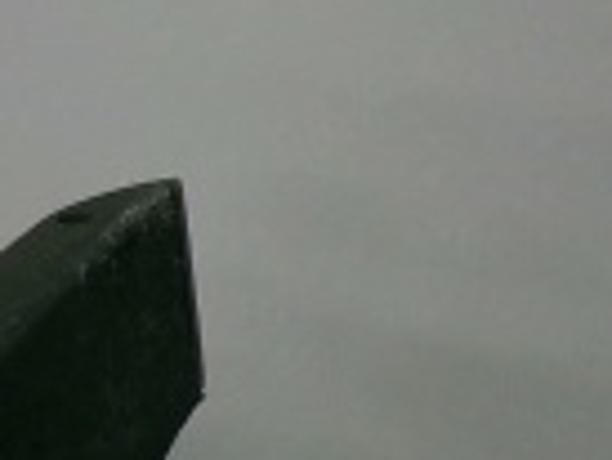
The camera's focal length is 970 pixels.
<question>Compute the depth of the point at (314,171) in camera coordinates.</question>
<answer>14.2 cm.</answer>
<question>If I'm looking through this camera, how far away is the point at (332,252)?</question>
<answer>13.4 cm.</answer>
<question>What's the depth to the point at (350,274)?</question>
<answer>13.2 cm.</answer>
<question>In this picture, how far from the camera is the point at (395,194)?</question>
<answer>13.7 cm.</answer>
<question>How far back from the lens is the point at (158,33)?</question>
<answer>16.4 cm.</answer>
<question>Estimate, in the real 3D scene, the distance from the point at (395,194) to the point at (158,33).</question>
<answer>5.2 cm.</answer>
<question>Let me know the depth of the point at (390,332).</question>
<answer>12.6 cm.</answer>
